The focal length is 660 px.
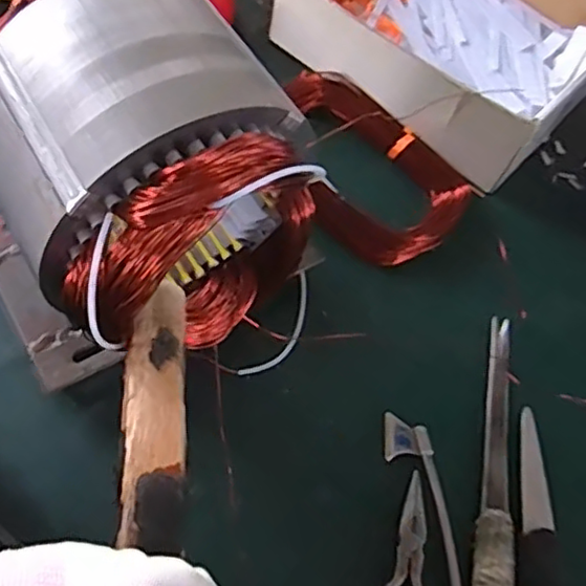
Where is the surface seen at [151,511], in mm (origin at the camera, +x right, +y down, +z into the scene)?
(-58, 87, 266)

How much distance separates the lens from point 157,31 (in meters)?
0.29

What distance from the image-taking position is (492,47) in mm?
562

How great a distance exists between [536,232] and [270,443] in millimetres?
266

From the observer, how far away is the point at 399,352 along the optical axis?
18.20 inches

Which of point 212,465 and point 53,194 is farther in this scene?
point 212,465

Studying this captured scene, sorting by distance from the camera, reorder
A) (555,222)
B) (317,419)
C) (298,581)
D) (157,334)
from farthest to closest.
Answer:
(555,222) > (317,419) > (298,581) > (157,334)

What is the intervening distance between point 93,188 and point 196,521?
211 mm

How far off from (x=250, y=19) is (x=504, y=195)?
27.9cm

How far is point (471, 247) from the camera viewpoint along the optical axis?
0.51 meters

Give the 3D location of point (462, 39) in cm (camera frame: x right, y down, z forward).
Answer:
(14.1, -21.4, 56.2)

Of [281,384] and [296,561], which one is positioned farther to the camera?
[281,384]

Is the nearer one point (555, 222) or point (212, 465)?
point (212, 465)

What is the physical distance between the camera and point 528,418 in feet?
1.46

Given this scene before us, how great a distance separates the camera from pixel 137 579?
0.754 feet

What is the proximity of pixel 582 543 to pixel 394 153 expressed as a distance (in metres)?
0.30

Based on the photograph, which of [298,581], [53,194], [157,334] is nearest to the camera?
[53,194]

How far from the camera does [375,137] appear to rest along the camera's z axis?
533 millimetres

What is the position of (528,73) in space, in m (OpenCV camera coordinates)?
(0.190, -0.180, 0.552)

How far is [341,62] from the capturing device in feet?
1.81

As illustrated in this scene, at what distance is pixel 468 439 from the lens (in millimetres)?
435

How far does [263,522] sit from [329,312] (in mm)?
149
